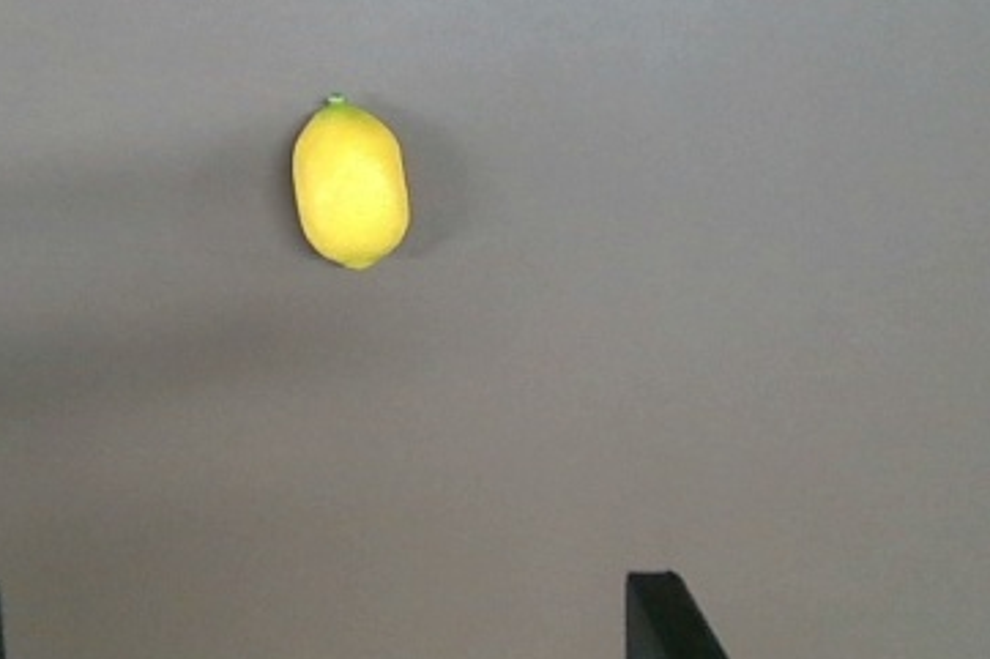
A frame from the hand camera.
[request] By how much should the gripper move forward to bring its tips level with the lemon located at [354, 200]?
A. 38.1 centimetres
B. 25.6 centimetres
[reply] A
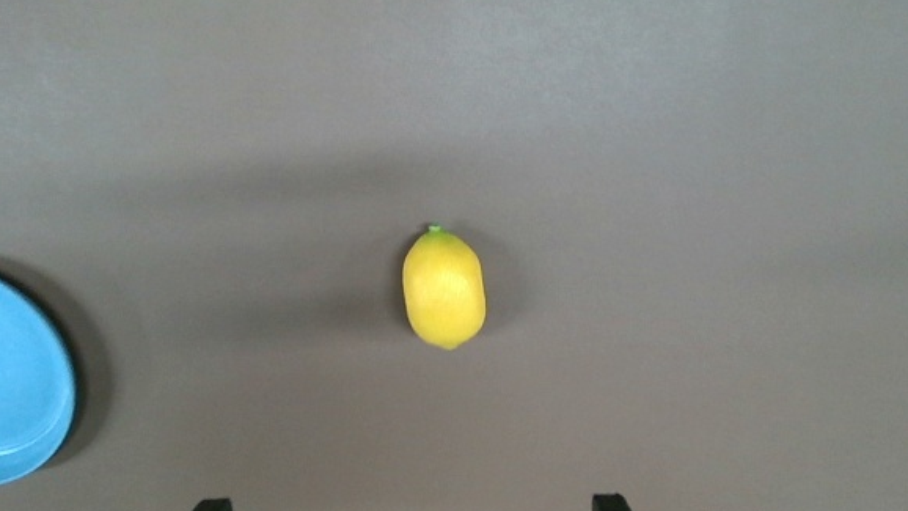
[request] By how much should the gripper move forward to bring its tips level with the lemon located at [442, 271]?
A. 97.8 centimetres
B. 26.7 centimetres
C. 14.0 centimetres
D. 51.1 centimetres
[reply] B
